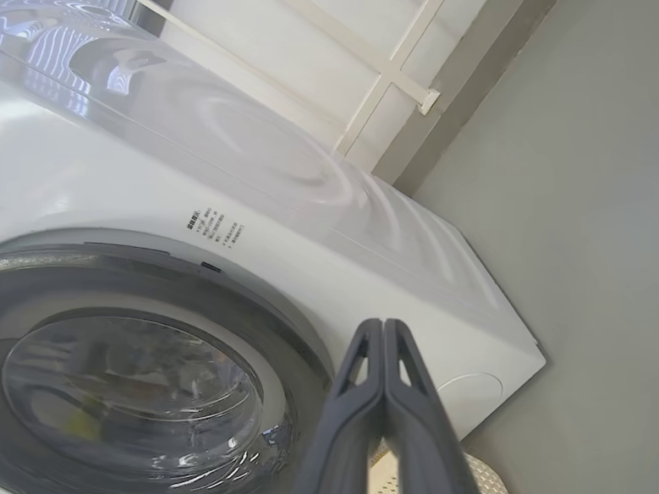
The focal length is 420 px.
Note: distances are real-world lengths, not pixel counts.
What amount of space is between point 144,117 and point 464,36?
103.9 cm

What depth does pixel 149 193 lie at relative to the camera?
0.383m

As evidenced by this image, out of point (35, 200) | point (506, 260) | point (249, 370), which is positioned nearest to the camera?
point (35, 200)

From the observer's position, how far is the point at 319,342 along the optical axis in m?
0.444

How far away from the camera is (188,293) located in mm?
386

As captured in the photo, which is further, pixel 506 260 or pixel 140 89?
pixel 506 260

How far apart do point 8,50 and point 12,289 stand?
205mm

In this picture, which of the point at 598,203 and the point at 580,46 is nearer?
the point at 598,203

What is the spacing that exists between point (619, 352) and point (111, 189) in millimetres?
560

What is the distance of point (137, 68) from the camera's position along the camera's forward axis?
48.2 centimetres

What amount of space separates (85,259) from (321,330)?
238mm

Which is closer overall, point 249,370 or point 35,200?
point 35,200

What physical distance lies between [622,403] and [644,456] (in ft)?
0.189

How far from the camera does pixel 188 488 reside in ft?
1.895

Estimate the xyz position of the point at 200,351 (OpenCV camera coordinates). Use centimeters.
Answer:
(-14.9, 12.2, 49.4)

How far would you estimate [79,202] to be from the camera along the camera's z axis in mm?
387

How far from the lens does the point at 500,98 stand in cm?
100.1

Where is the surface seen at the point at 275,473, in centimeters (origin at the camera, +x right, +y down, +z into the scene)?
(-7.1, 29.9, 54.5)

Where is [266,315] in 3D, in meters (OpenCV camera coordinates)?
(-0.059, 0.066, 0.404)

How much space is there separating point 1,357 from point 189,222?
0.861ft

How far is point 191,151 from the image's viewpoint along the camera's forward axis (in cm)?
40.9

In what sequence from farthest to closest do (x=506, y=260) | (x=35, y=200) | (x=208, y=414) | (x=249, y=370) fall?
(x=506, y=260) → (x=208, y=414) → (x=249, y=370) → (x=35, y=200)

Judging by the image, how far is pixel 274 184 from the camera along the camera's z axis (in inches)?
17.80
